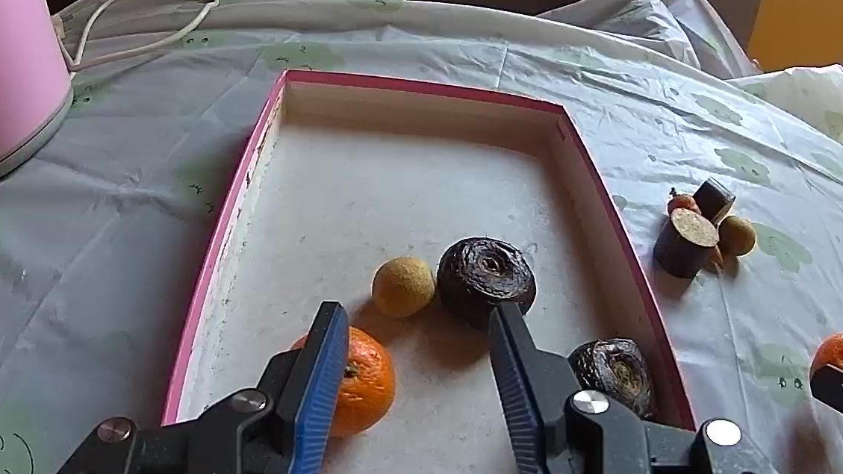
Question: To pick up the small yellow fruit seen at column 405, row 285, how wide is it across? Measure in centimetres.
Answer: 2.6 cm

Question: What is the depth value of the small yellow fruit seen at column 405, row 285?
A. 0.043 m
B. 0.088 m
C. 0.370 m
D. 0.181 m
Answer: D

